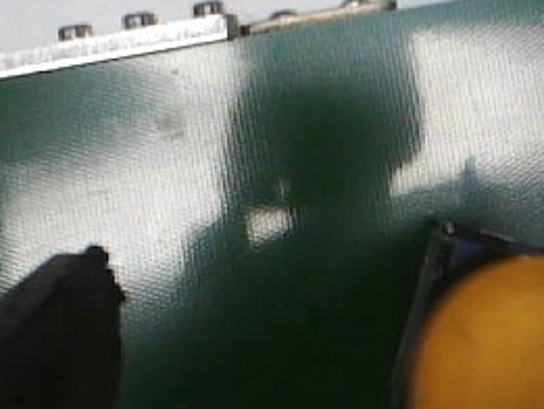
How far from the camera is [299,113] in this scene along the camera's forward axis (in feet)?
0.687

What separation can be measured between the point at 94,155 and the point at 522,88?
8.8 cm

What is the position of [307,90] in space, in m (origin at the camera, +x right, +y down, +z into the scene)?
(0.007, -0.023, 0.209)

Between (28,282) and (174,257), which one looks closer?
(28,282)

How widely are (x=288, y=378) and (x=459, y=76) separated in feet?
0.230

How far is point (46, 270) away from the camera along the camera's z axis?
119 mm

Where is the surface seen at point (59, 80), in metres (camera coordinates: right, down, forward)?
(-0.043, -0.025, 0.212)

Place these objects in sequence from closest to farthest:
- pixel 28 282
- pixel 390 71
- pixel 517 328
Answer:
pixel 28 282 < pixel 517 328 < pixel 390 71

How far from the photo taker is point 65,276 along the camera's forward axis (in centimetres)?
11.8

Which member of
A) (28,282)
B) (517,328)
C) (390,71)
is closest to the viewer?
(28,282)

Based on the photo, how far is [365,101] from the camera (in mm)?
208

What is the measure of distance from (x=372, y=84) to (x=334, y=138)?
0.53 inches

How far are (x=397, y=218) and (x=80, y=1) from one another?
12.0 centimetres

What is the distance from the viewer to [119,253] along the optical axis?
214 mm

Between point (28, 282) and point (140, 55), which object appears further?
point (140, 55)

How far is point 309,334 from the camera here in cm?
21.1

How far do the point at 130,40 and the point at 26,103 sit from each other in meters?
0.025

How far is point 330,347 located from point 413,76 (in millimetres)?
57

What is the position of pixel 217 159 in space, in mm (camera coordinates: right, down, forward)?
(-11, -9, 211)

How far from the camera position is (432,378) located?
0.490ft

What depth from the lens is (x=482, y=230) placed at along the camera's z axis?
208 millimetres

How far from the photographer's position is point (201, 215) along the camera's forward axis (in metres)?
0.212
